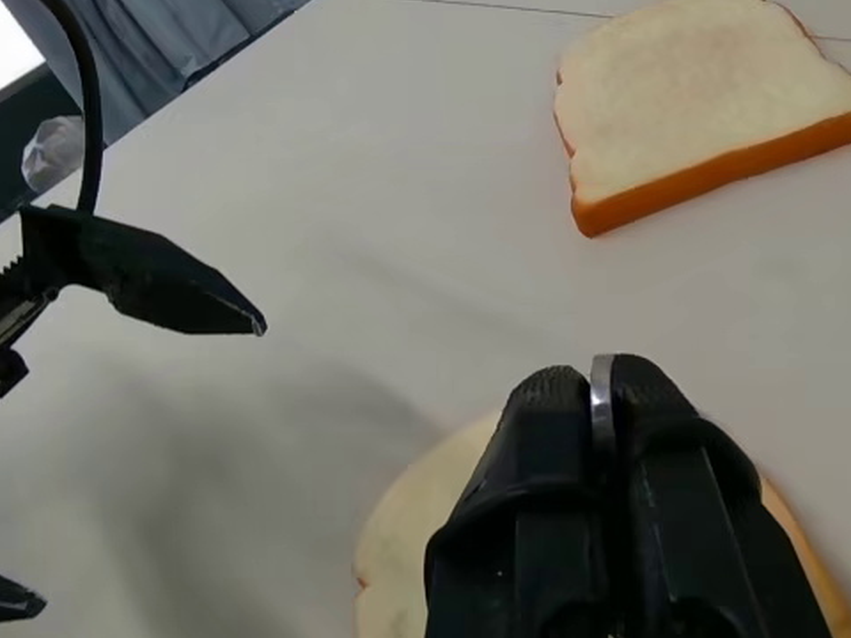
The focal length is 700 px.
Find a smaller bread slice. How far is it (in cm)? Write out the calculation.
Location: (704, 91)
Edges: (565, 140), (820, 53)
Size in pixels = sqrt((820 - 565)**2 + (140 - 53)**2) = 269 px
Physical size ~ 9.8 cm
Depth = focal length * physical size / size in pixels = 700 * 9.8 / 269 = 25.5 cm
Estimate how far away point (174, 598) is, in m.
0.22
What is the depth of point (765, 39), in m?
0.27
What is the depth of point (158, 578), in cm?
22.7
